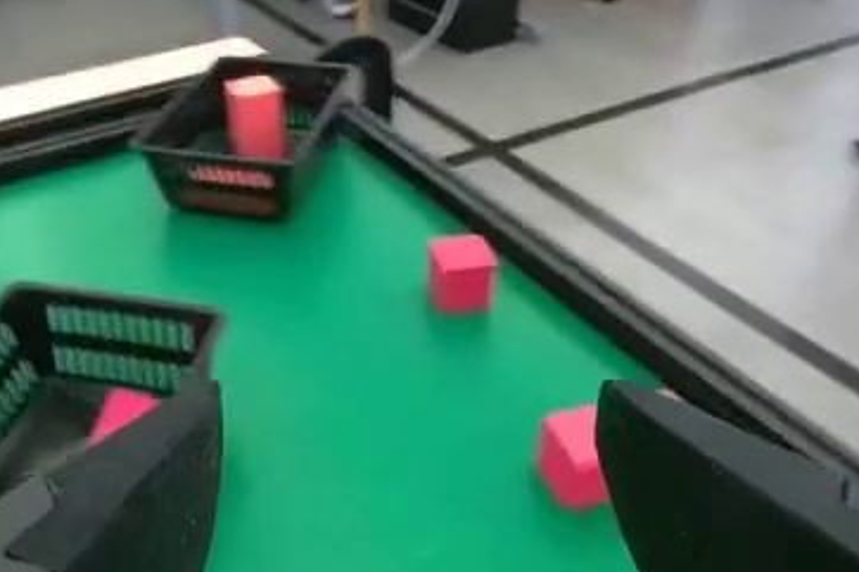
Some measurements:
Input: Should someone behind the camera, looking the same way, grab the small black tray at column 214, row 181 with their right or left hand if they want to reach across their body?
Output: right
Input: If the image were rotated a full 360 degrees, which side would the red bar block at column 255, row 96 be on, left or right?
Output: left
Input: If you stood in front of the camera looking at it, would the small black tray at column 214, row 181 be on your right?
Output: yes
